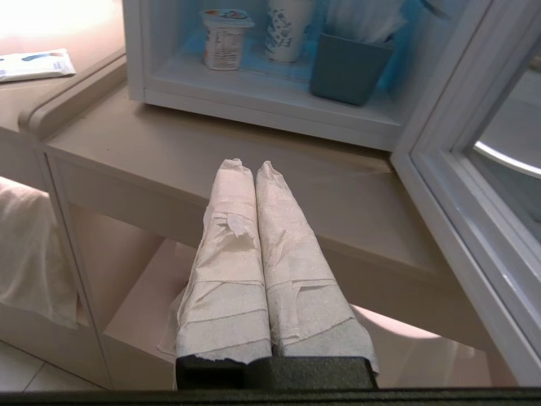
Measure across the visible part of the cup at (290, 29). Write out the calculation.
Physical size ~ 5.5 cm
Edges: (267, 28), (307, 31)
Size in pixels = sqrt((307 - 267)**2 + (31 - 28)**2) = 40 px
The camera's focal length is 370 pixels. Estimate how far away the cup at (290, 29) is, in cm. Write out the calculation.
Depth = focal length * physical size / size in pixels = 370 * 5.5 / 40 = 50.9 cm
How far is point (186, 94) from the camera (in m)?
0.471
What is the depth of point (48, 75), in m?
0.540
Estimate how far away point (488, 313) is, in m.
0.285
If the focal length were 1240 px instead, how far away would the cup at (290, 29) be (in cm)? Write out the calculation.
Depth = focal length * physical size / size in pixels = 1240 * 5.5 / 40 = 170.5 cm
